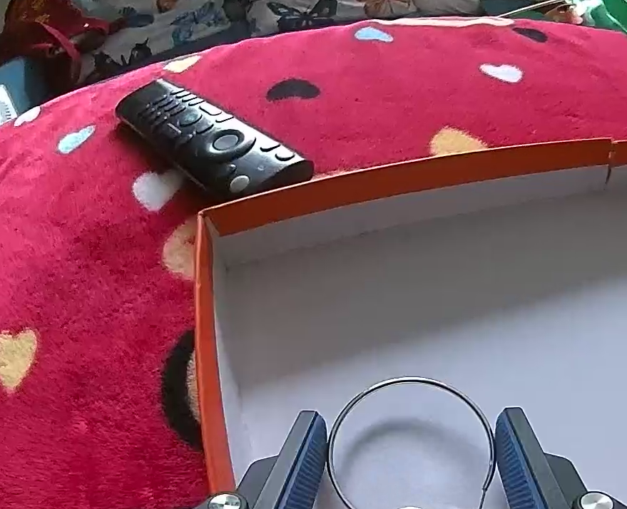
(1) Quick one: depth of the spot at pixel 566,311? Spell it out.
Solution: Six inches
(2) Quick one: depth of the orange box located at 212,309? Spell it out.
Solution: Six inches
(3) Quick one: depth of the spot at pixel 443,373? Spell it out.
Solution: Five inches
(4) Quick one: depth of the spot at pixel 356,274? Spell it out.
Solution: Six inches
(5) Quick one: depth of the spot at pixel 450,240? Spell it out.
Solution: Seven inches
